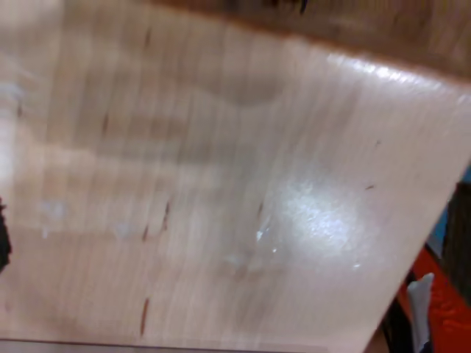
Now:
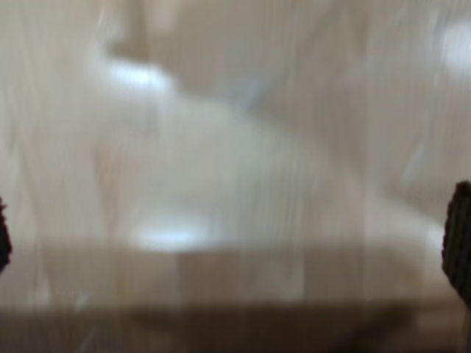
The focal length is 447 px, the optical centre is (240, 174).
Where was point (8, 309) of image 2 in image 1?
out of view
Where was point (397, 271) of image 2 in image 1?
out of view
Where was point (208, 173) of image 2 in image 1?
out of view
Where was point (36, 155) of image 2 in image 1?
out of view
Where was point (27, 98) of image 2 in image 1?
out of view
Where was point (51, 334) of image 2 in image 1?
out of view
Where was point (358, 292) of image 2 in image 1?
out of view
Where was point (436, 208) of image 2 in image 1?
out of view
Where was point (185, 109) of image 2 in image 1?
out of view
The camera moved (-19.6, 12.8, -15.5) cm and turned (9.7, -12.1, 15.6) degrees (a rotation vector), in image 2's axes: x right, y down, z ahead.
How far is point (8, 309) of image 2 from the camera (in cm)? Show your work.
In image 1: out of view, so can't triangulate
Depth by eye: about 31.9 cm
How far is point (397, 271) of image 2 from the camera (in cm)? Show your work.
In image 1: out of view, so can't triangulate
Depth by eye: about 33.3 cm
